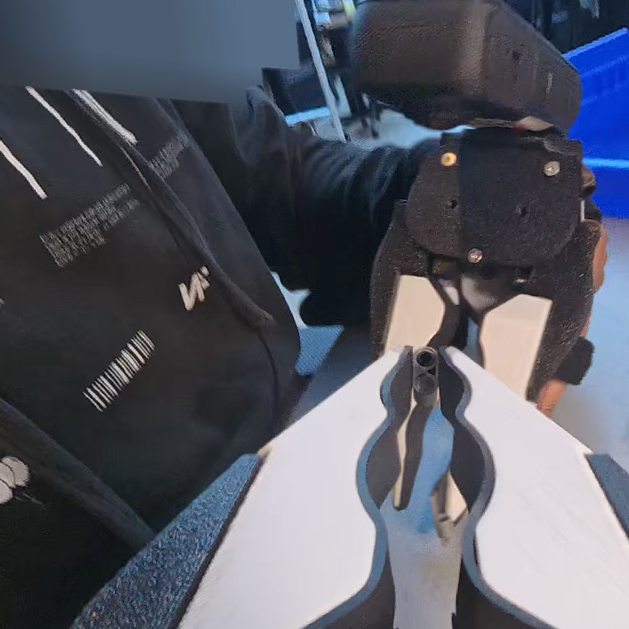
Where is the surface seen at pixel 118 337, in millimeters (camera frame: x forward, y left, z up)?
(269, 86, -15)

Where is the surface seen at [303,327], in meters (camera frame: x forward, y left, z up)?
(0.505, 0.004, -0.017)

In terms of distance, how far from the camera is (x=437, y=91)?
14.4 centimetres

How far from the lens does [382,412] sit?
104 millimetres

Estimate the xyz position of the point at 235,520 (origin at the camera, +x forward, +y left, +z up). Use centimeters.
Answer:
(8.1, 1.2, -3.3)

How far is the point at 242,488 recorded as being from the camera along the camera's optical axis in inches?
3.49

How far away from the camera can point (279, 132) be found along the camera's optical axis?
0.438 m

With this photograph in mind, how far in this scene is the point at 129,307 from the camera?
0.281 m

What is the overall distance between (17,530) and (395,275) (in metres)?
0.173

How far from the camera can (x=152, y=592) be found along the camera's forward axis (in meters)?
0.071

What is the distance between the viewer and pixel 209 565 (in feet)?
0.243

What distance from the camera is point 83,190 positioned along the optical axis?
0.947 ft

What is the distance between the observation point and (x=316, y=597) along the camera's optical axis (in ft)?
0.215
